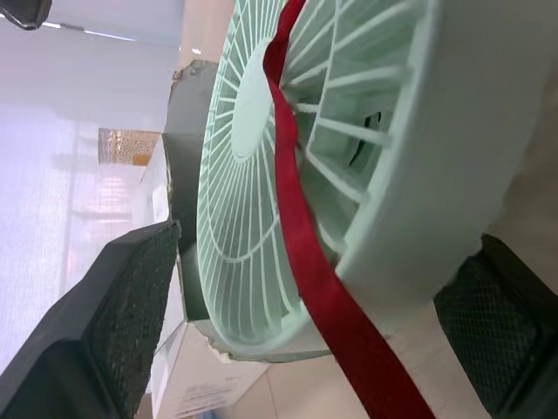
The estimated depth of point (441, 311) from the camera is 8.5 cm.
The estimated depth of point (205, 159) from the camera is 17.3 cm.
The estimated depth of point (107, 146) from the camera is 53.0 cm.
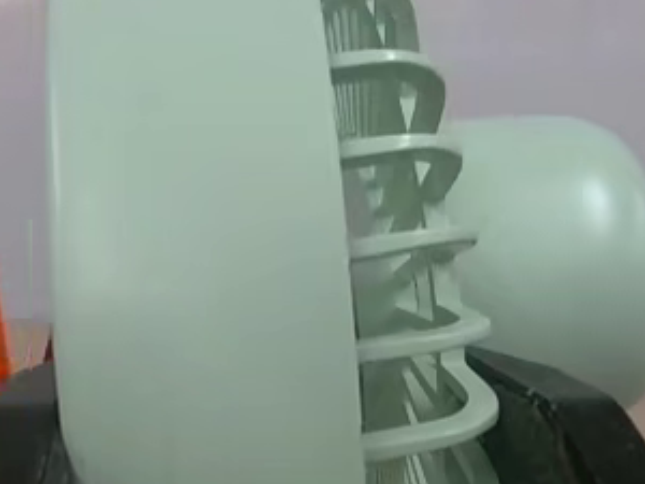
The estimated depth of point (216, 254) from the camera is 6.7 cm.
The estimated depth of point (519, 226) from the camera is 11.3 cm.
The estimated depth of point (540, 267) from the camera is 11.1 cm.
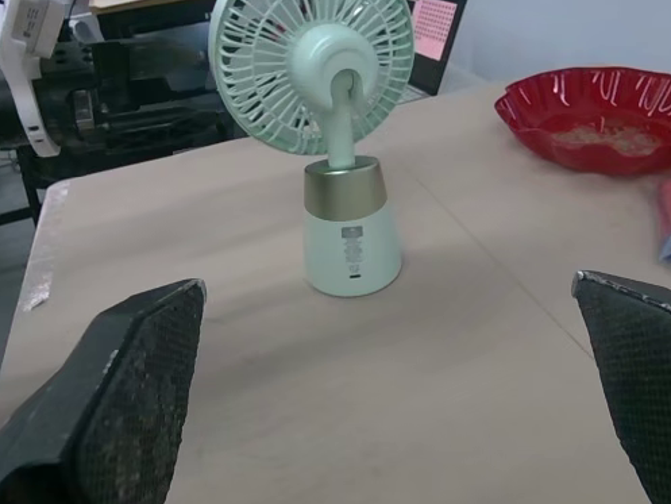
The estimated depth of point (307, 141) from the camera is 37.7 cm.
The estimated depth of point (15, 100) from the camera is 30.1 cm.
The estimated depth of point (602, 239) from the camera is 43.5 cm.
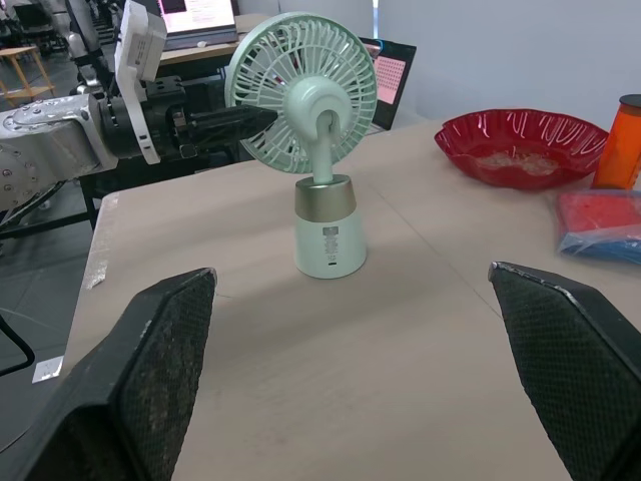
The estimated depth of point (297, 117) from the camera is 32.6 cm.
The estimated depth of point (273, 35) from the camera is 31.8 cm.
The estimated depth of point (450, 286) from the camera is 38.5 cm.
